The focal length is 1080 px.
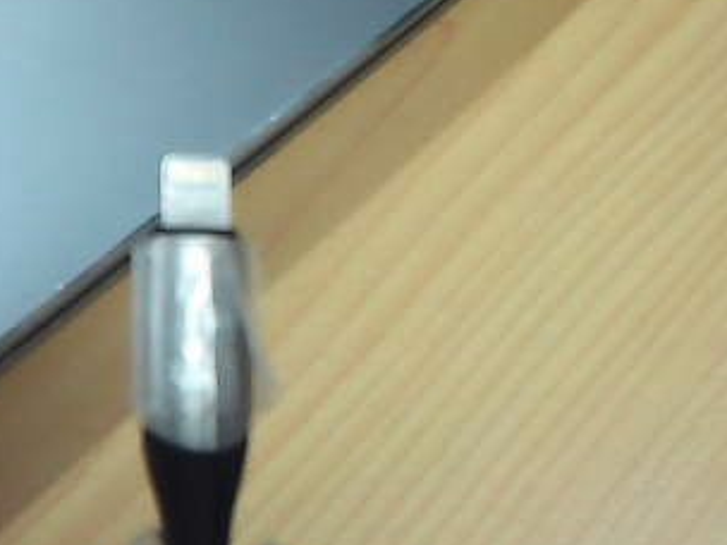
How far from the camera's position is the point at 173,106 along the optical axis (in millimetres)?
190

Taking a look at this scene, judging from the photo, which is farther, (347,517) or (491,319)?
(491,319)

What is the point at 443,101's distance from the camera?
0.23 metres

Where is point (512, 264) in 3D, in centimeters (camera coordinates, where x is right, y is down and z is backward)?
(2.9, -0.2, -21.2)

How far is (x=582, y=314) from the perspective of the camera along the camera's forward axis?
0.21 metres

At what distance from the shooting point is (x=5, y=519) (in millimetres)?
173

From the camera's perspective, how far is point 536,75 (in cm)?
23.5

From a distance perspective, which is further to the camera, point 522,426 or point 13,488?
point 522,426

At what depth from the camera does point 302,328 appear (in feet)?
0.65

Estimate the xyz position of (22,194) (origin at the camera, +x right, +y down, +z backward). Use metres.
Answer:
(-0.056, -0.013, -0.176)

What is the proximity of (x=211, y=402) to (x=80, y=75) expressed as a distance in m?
0.11

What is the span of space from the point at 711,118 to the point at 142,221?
130mm

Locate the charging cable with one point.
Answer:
(190, 371)

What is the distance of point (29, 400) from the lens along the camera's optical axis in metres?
0.18

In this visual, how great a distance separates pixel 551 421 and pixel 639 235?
4.6 centimetres

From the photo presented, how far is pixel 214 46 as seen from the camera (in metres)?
0.20

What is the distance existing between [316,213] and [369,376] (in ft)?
0.11

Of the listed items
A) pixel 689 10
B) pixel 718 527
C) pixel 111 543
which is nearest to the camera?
pixel 111 543
